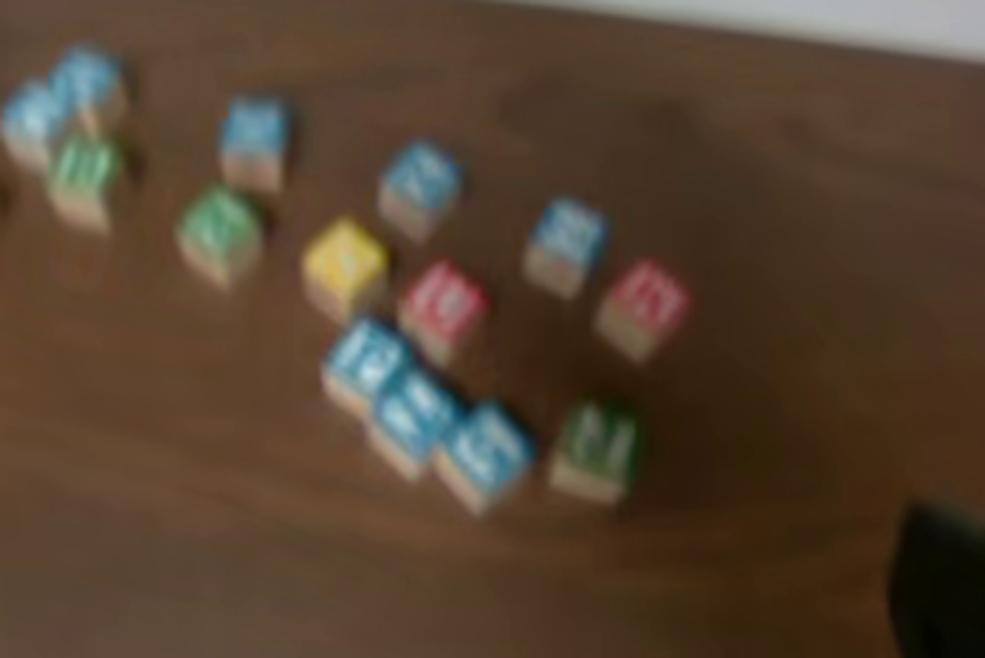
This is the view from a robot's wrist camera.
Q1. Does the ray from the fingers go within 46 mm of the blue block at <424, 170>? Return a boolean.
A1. false

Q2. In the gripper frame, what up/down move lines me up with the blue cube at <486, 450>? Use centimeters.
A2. For the arm to point straight at the blue cube at <486, 450>, its up/down shift in the gripper's frame is 16.8 cm down.

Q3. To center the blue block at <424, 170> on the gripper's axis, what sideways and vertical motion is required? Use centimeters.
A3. You'd move 1.0 cm to the right and 8.2 cm down.

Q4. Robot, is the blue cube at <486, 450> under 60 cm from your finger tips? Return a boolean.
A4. true

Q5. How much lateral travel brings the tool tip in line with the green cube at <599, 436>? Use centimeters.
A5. 8.5 cm to the right, roughly.

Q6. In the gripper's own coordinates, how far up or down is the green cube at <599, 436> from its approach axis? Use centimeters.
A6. Move 16.5 cm down.

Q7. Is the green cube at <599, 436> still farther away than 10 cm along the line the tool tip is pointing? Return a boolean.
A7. true

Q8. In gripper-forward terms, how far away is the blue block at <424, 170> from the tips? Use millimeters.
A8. Approximately 375 mm.

